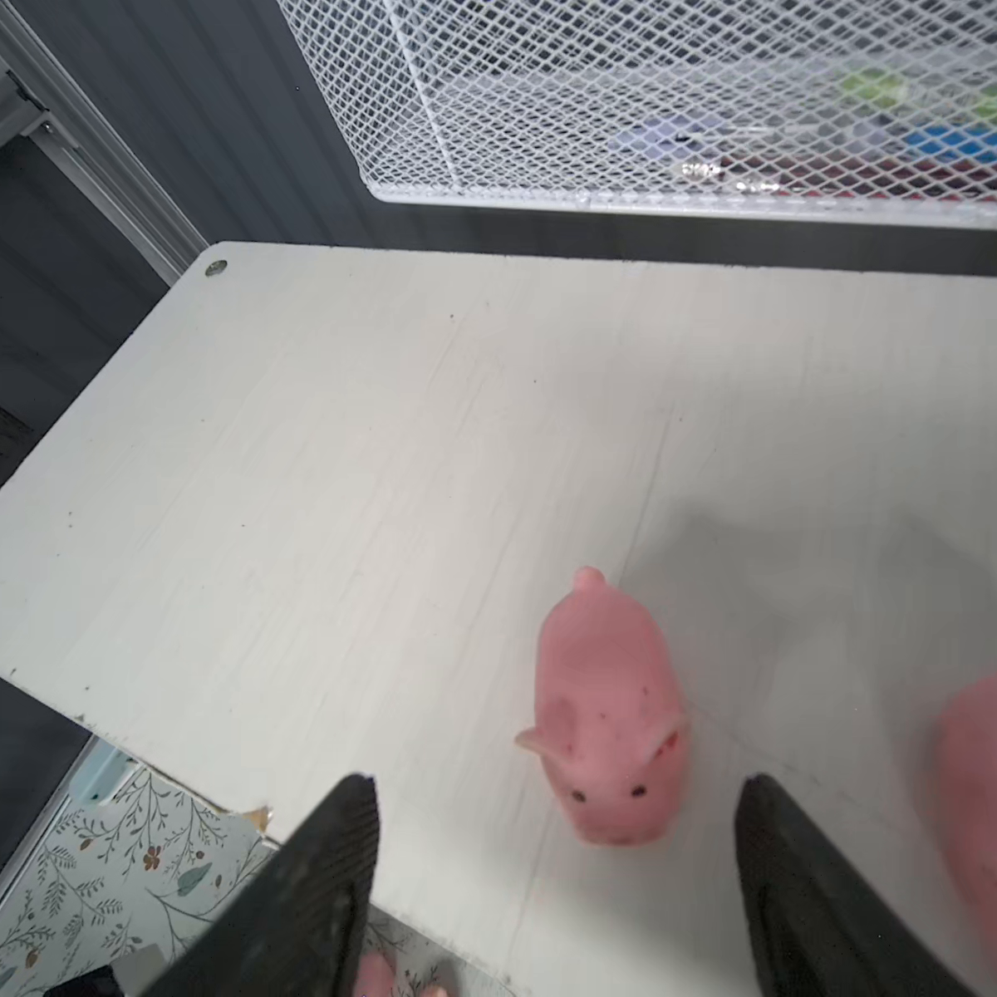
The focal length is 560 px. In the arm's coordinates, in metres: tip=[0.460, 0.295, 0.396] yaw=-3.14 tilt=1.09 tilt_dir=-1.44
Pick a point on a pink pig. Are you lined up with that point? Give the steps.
Pink pig: pixel (606, 735)
Where the gripper would land if lowered straight down: (571, 815)
Gap right in the image ≈ 0.009 m
Gap up in the image ≈ 0.011 m
Image right, in the arm's axes = (cos(yaw), sin(yaw)) = (cos(-3.14), sin(-3.14)) = (-1.000, -0.002)
Image up, in the arm's axes = (-sin(yaw), cos(yaw)) = (0.002, -1.000)
Move = gap right × image right + gap up × image up = 0.009 × (-1.000, -0.002) + 0.011 × (0.002, -1.000) = (-0.009, -0.011) m
Target = tip + move = (0.460, 0.295) + (-0.009, -0.011) = (0.451, 0.284) m
Distance to move = √((-0.009)² + (-0.011)²) = 0.014 m
Lined up (within 0.02 m)? 0.014 < 0.02, so yes
